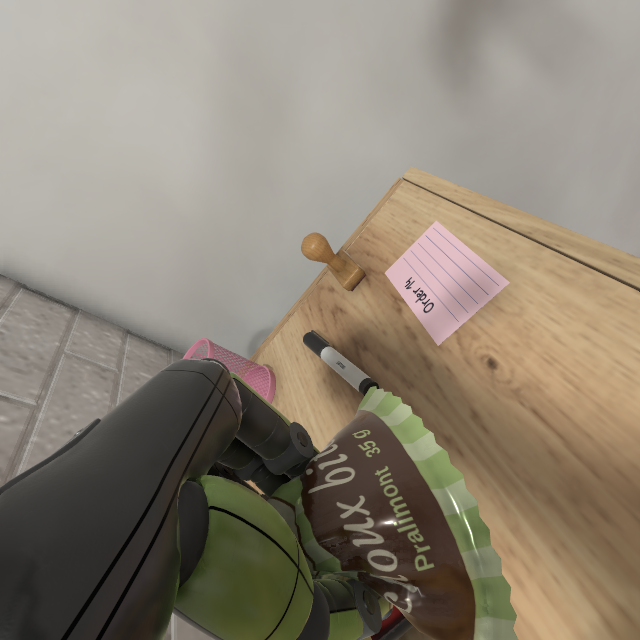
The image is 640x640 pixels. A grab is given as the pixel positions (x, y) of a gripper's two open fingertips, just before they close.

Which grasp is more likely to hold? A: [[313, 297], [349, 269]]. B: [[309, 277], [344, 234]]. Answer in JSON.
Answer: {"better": "B", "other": "misses"}

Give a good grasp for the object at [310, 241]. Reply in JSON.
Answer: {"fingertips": [[310, 271], [338, 235]]}

